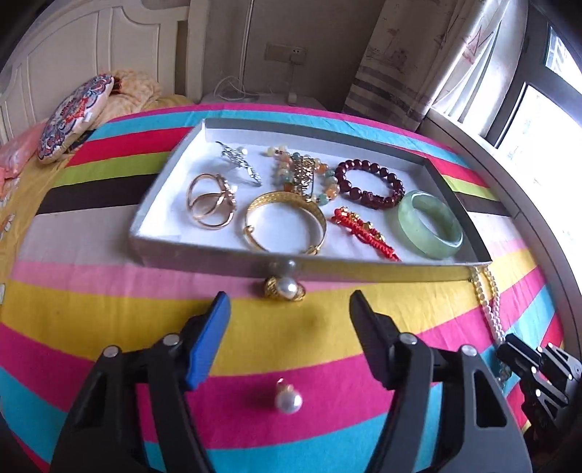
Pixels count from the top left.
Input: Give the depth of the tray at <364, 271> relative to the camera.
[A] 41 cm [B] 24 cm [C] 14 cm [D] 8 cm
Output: [C]
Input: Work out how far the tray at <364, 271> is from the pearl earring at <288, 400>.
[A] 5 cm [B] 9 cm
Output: [B]
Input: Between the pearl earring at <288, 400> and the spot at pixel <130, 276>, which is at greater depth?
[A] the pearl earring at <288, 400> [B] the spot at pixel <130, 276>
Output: [B]
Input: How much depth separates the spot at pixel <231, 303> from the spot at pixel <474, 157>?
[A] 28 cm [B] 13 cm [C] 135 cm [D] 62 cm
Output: [A]
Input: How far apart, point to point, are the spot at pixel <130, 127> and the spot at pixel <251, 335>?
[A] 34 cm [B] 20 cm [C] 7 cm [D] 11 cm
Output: [A]
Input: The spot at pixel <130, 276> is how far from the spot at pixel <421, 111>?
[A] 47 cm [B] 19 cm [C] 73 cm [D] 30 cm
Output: [C]
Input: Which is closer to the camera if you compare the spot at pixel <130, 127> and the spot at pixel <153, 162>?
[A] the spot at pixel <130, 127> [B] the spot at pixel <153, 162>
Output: [B]
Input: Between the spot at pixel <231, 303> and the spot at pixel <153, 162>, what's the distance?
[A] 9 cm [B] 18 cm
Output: [B]
